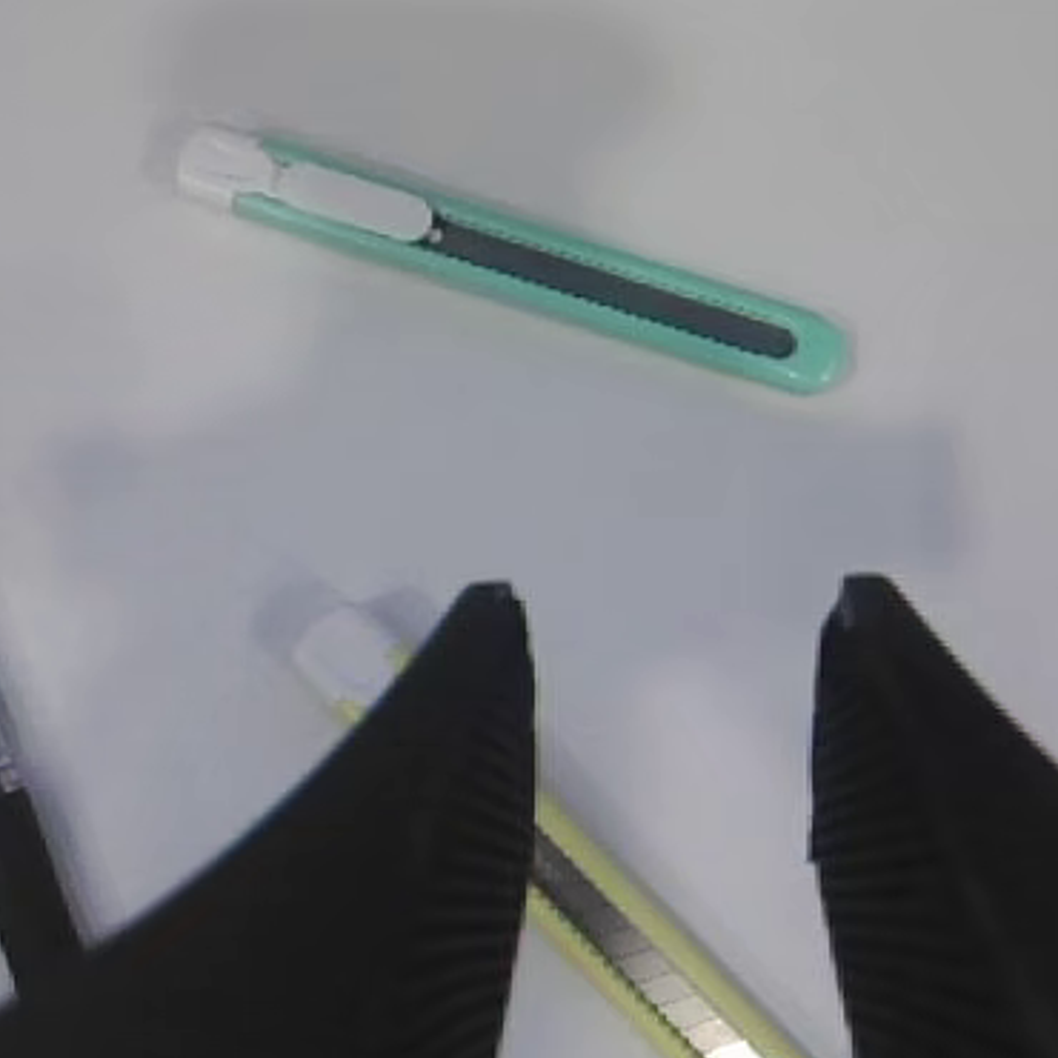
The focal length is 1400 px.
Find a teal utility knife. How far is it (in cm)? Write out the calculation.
Position in the image: (278, 181)
Endpoints: (180, 152), (845, 365)
Span in the image = sqrt((845 - 180)**2 + (365 - 152)**2) = 698 px
Physical span ~ 12.9 cm
Distance from the camera = focal length * physical span / span in the image = 1400 * 12.9 / 698 = 25.9 cm
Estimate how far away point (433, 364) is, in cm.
26.2
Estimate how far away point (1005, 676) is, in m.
0.249
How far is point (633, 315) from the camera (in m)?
0.259
